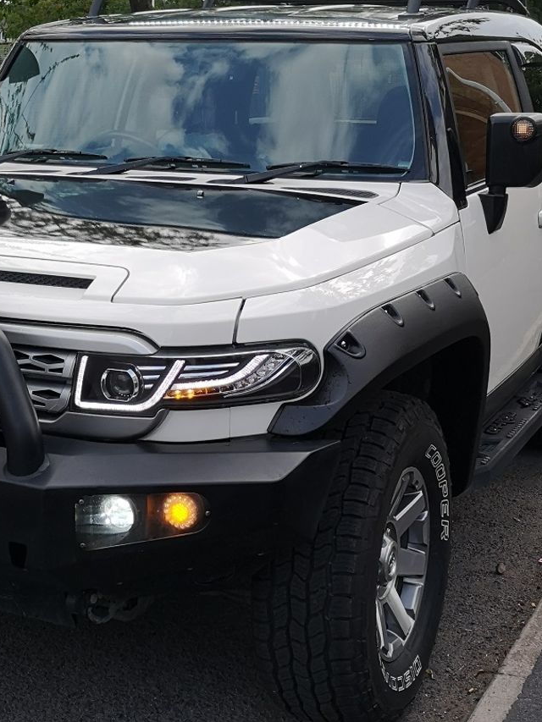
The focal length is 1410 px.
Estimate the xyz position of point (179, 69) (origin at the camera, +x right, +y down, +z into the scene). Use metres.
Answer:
(-0.30, -0.95, 4.57)

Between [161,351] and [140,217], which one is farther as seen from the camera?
[140,217]

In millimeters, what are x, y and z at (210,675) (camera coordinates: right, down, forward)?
(-176, 901, 4100)

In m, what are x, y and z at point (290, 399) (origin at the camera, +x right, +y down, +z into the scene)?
(0.04, 0.09, 3.25)

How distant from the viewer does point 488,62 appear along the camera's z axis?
5088mm

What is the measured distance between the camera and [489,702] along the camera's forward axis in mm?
3983

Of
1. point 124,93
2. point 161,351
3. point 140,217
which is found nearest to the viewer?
point 161,351

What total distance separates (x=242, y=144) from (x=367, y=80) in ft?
1.46

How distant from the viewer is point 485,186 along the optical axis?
4.66 m

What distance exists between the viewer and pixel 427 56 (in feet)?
14.7

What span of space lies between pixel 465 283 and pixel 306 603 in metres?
1.18

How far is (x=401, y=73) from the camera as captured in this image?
444cm

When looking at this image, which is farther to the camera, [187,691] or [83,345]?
[187,691]

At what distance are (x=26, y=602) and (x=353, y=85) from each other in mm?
2014

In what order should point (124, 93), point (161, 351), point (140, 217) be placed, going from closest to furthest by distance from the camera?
1. point (161, 351)
2. point (140, 217)
3. point (124, 93)

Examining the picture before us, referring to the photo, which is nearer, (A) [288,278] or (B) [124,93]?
(A) [288,278]

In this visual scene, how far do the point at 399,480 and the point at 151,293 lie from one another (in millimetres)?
844

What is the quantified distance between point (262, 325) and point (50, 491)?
2.01 feet

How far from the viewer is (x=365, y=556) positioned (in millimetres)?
3441

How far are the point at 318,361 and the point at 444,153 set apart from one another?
4.28 feet

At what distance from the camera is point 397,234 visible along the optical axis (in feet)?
12.7

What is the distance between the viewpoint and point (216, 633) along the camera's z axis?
173 inches

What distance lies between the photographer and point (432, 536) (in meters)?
3.94
